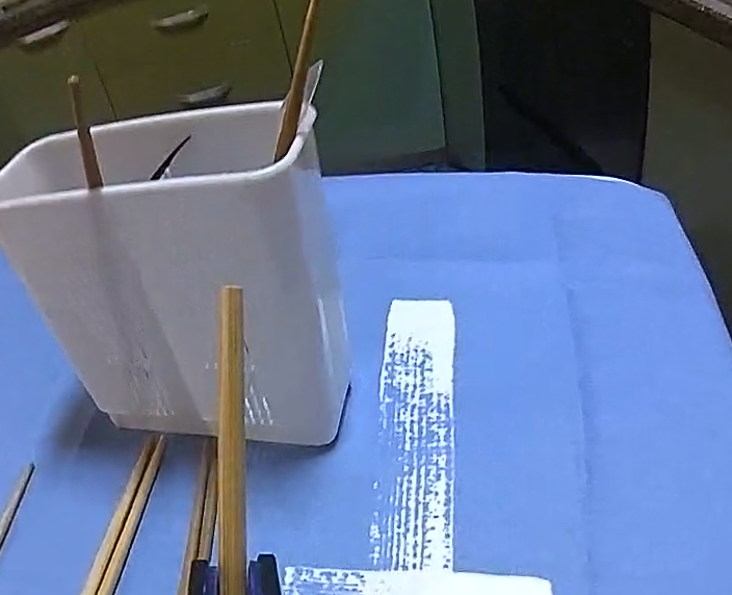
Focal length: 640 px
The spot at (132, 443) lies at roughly 33 centimeters from the camera.
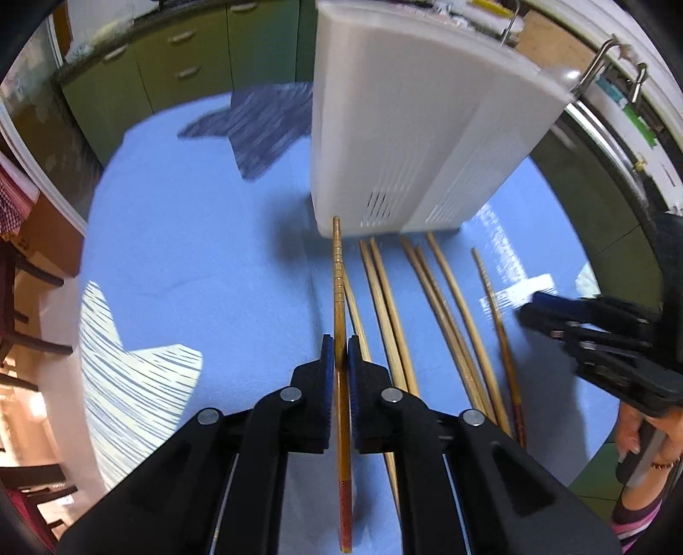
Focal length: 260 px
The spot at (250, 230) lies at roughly 20 centimeters from the camera.
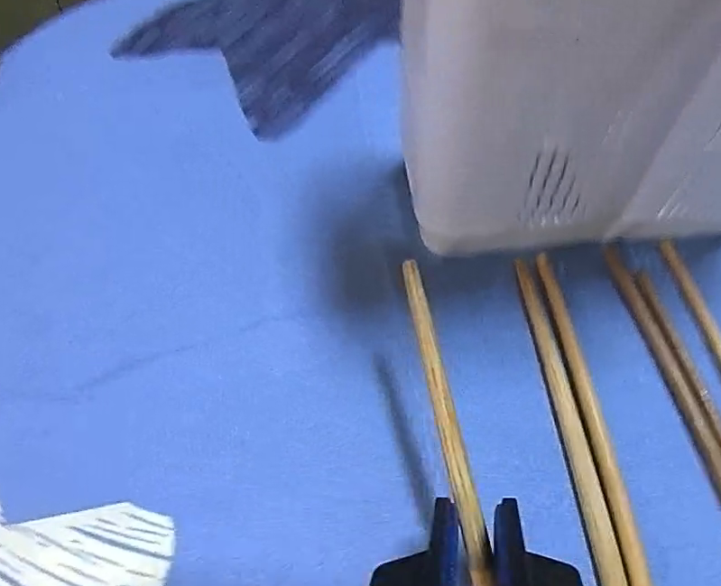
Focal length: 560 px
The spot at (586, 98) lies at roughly 12 centimeters from the camera.
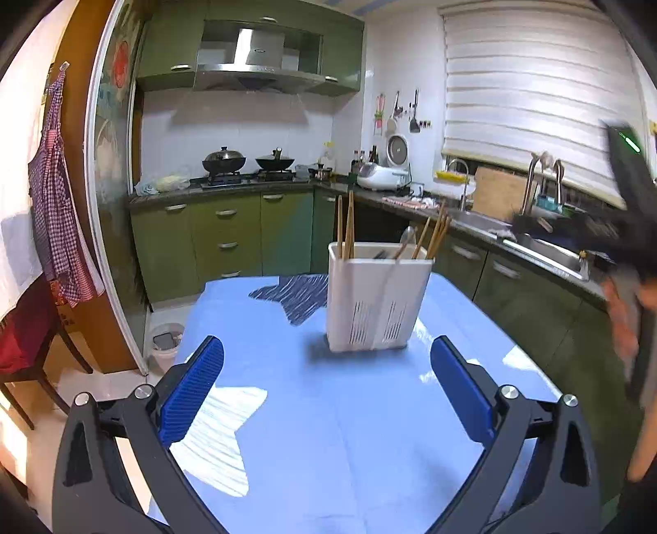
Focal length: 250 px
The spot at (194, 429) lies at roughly 23 centimeters from the camera.
